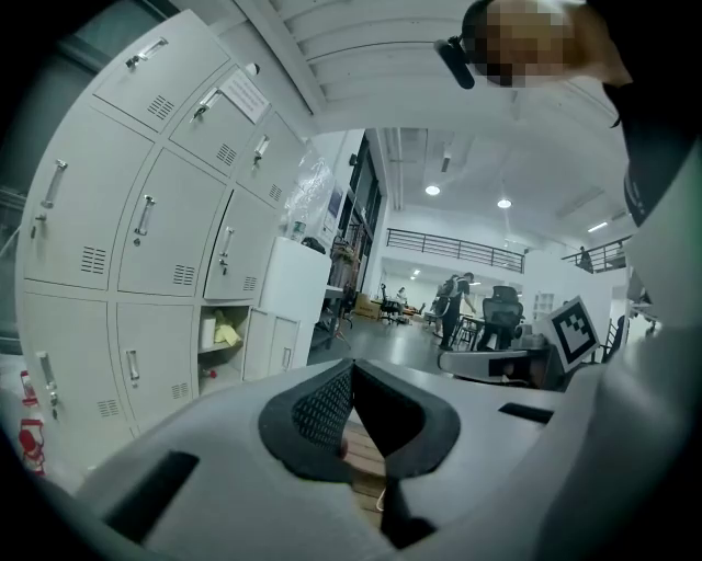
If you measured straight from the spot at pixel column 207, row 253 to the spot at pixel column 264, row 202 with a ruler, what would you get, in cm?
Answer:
35
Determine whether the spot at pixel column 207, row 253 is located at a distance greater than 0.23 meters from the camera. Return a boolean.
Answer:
True
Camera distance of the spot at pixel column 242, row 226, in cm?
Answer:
59
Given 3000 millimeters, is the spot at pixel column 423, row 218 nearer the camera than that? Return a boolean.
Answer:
False
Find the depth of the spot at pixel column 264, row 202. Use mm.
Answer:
674
